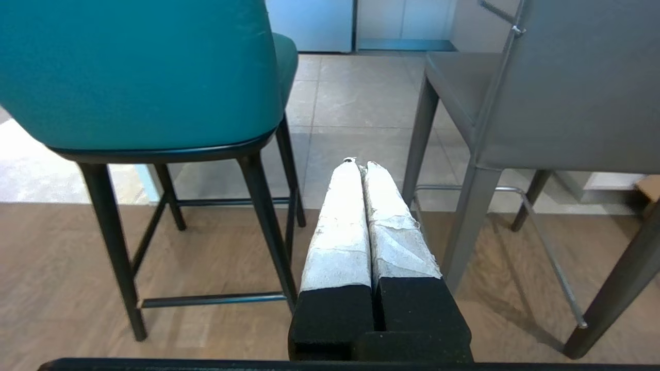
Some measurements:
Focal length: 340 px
Check whether the distance from the camera to the surface at x=509, y=79 is below 580 millimetres.
a. Yes
b. No
-> a.
Check whether the distance from the camera to the surface at x=81, y=310 is below 600 millimetres.
a. Yes
b. No
-> b.
Check whether the distance from the camera to the surface at x=21, y=213 is below 600 millimetres.
a. No
b. Yes
-> a.
Check whether the distance from the camera to the surface at x=9, y=225 is below 2000 millimetres.
a. Yes
b. No
-> a.
Check whether the distance from the camera to the surface at x=76, y=60 is below 200 millimetres.
a. Yes
b. No
-> b.
Check whether the distance from the camera to the surface at x=186, y=64 is below 600 millimetres.
a. No
b. Yes
-> b.
Roughly how far is the surface at x=76, y=60 from the surface at x=127, y=180 in the actual scene?
a. 1061 millimetres
b. 230 millimetres
c. 494 millimetres
-> a.
